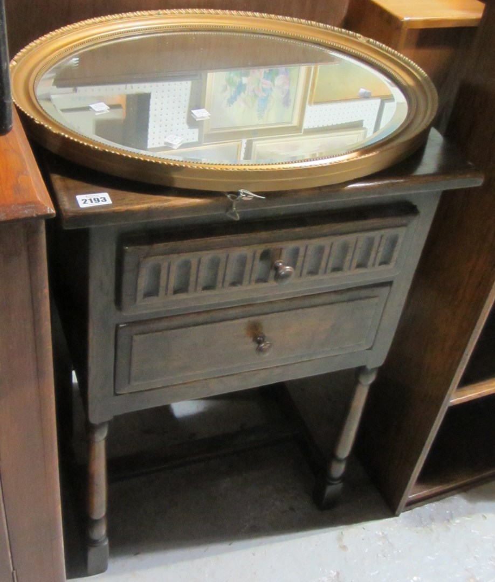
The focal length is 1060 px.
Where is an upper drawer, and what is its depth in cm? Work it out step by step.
Pixel: (262, 258)
Edges: (122, 282), (406, 235)
Size in pixels = √((406 − 122)² + (282 − 235)²) = 288 px
Physical size ≈ 42.3 cm
Distance from the camera = focal length × physical size ÷ size in pixels = 1060 × 42.3 ÷ 288 = 155.7 cm
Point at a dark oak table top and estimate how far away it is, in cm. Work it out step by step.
Pixel: (204, 202)
Edges: (57, 202), (480, 174)
Size in pixels = √((480 − 57)² + (202 − 174)²) = 424 px
Physical size ≈ 58.1 cm
Distance from the camera = focal length × physical size ÷ size in pixels = 1060 × 58.1 ÷ 424 = 145.2 cm
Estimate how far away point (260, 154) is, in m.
1.516
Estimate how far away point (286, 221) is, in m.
1.556
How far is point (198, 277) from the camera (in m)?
1.533
